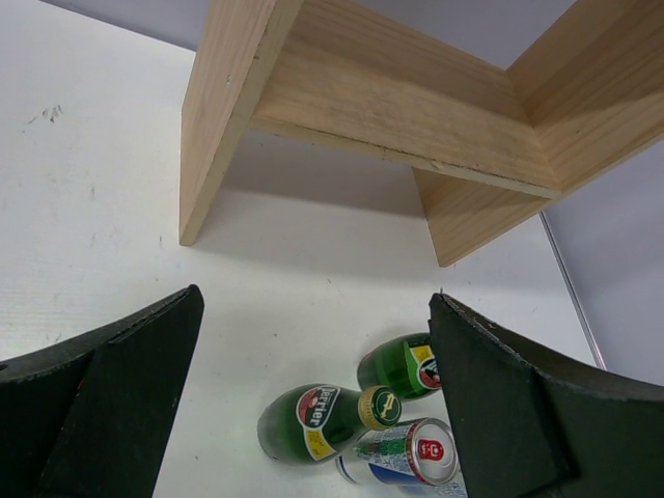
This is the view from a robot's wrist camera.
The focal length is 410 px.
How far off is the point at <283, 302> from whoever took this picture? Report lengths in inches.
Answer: 18.7 in
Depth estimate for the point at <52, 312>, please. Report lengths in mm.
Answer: 363 mm
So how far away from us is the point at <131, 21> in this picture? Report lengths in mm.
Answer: 538 mm
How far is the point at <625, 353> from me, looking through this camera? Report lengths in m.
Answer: 0.747 m
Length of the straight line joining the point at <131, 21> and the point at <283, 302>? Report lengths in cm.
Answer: 42.9 cm
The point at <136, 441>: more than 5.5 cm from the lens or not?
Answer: Yes
